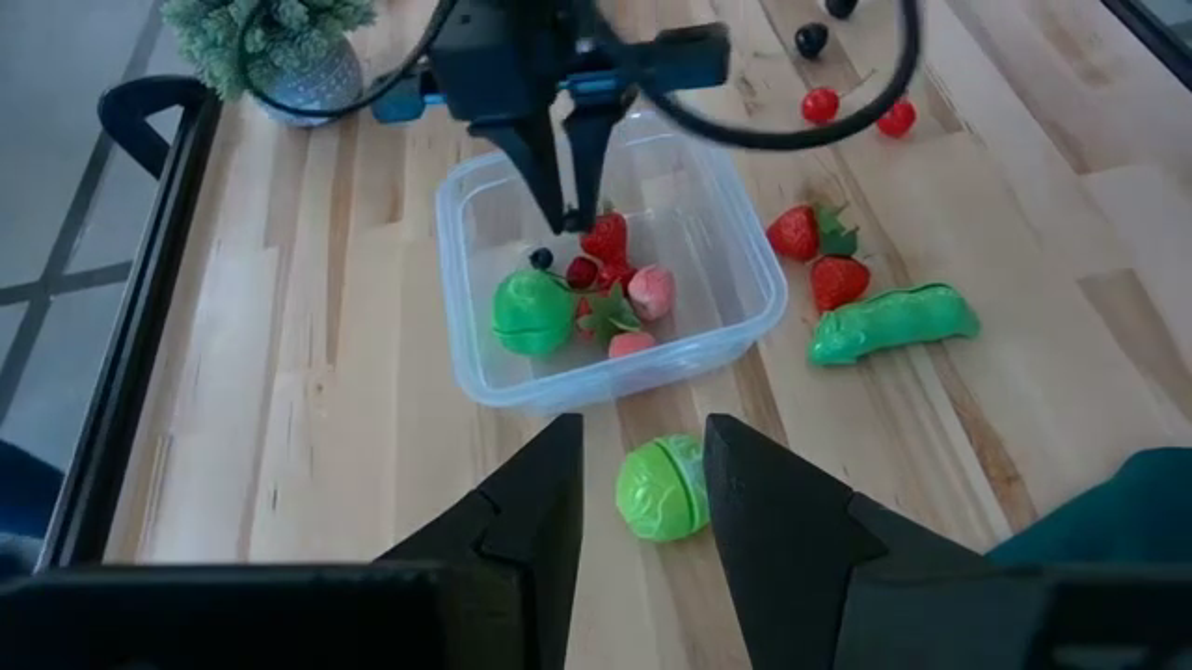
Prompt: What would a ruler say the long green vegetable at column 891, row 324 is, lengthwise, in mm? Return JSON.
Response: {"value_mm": 83}

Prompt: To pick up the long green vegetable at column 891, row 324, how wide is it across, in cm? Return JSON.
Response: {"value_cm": 2.9}

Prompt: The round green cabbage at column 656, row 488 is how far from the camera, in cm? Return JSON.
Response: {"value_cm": 29.1}

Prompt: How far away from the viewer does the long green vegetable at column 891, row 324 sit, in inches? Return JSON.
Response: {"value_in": 12.7}

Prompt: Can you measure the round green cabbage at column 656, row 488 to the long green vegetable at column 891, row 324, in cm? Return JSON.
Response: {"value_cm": 15.5}

